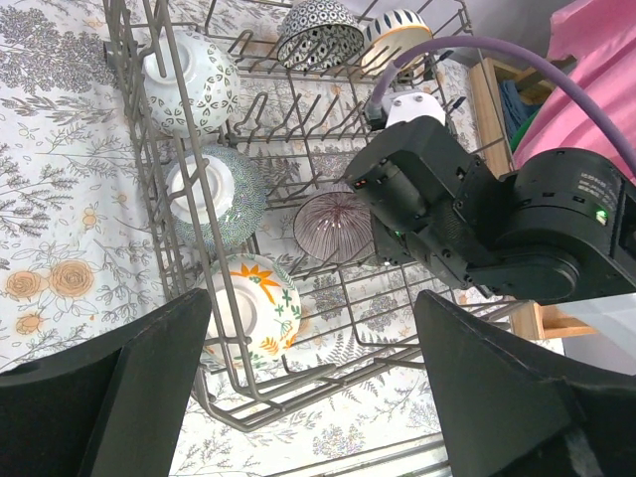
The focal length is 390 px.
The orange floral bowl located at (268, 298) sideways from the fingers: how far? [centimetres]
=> It comes to 4.6 cm to the left.
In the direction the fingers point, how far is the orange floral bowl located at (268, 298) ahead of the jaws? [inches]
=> It's 4.6 in.
